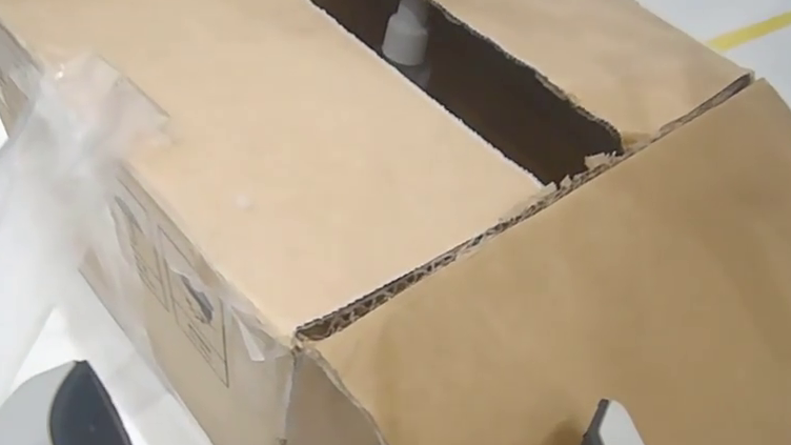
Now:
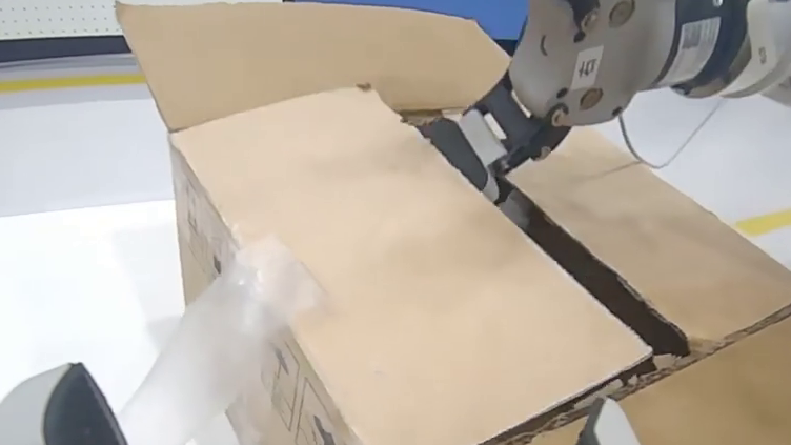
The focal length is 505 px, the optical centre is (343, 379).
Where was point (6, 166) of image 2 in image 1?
out of view
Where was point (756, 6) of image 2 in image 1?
out of view
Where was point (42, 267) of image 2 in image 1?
out of view
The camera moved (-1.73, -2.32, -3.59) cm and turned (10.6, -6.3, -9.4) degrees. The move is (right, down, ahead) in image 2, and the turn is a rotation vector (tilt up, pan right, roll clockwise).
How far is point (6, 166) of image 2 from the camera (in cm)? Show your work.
Same point in image 1: out of view, so can't triangulate
Depth ≈ 153.4 cm
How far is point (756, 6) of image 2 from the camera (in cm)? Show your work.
Same point in image 1: out of view, so can't triangulate
Depth ≈ 19.3 cm
